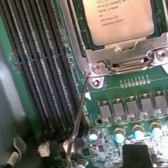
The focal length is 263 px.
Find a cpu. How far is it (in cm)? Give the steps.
Pixel: (117, 8)
Endpoints: (85, 17), (149, 2)
Apparent size = √((149 − 85)² + (17 − 2)²) = 66 px
True size ≈ 4.3 cm
Depth = focal length × true size / apparent size = 263 × 4.3 / 66 = 17.1 cm
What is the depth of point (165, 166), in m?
0.21
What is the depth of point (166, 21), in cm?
17.0
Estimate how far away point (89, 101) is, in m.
0.20
